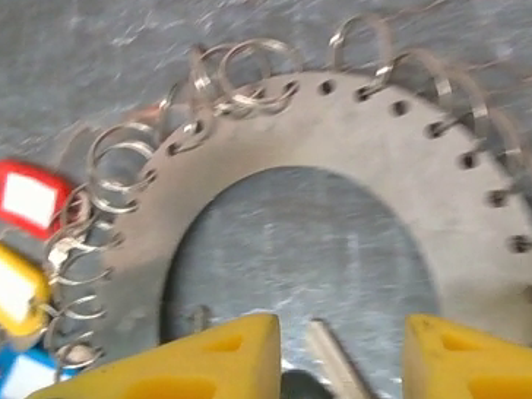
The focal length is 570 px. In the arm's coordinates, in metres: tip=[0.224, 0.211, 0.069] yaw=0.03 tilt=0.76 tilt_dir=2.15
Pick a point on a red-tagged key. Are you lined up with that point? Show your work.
Red-tagged key: at (24, 195)
Spot straight below the gripper: (441, 301)
Gap right in the picture ≈ -0.151 m
Gap up in the picture ≈ 0.031 m
Picture right, in the arm's axes = (cos(yaw), sin(yaw)) = (cos(0.03), sin(0.03)) = (1.000, 0.030)
Picture up, in the arm's axes = (-sin(yaw), cos(yaw)) = (-0.030, 1.000)
Move = gap right · picture right + gap up · picture up = -0.151 · (1.000, 0.030) + 0.031 · (-0.030, 1.000) = (-0.152, 0.026) m
Target = tip + move = (0.224, 0.211) + (-0.152, 0.026) = (0.072, 0.237) m
Distance to move = √((-0.152)² + 0.026²) = 0.154 m
Lined up (within 0.02 m)? 0.154 ≥ 0.02, so no
